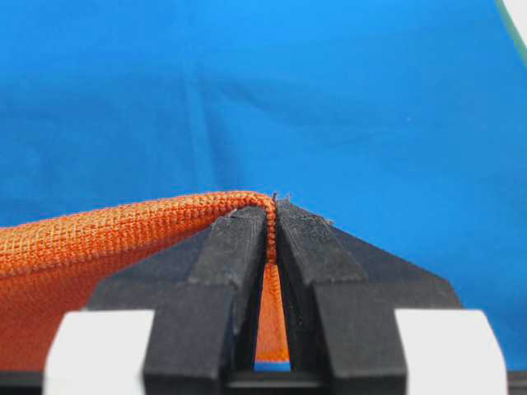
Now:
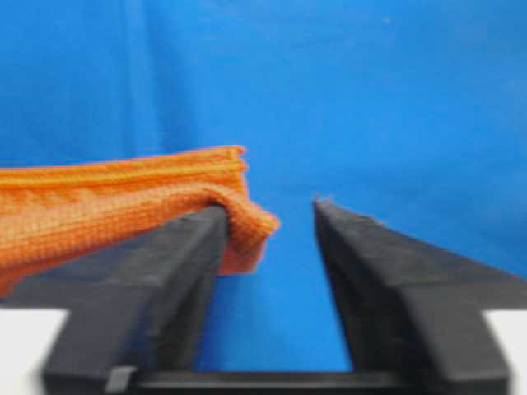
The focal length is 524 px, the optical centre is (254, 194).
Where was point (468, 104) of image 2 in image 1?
[474, 189]
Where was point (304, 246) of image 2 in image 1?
hidden
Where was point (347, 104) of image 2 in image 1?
[371, 195]
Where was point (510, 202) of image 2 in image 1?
[509, 278]
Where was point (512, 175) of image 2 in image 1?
[511, 253]
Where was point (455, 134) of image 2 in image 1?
[463, 218]
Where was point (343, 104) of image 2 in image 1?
[367, 195]
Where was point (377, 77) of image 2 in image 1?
[395, 169]
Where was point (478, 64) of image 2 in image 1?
[482, 151]
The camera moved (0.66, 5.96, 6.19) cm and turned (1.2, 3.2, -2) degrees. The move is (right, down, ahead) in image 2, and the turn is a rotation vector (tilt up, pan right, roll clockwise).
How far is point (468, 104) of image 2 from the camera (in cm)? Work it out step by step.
Match in image 1: (474, 189)
Lens distortion: small
Without the rotation = (474, 189) rotated by (-1.2, -3.2, 2) degrees = (440, 207)
Shift in y = 207 - 104 = 103 px
Pixels from centre = 207 - 194 = 13 px
Depth = (focal length × move down - pixels from centre × move ahead) / shift = (524 × 5.96 - 13 × 6.19) / 103 = (3123.04 - 80.47) / 103 = 3042.57 / 103 = 29.5 cm
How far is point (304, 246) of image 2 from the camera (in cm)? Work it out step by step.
Match in image 1: hidden, so can't triangulate
Depth ≈ 24.6 cm
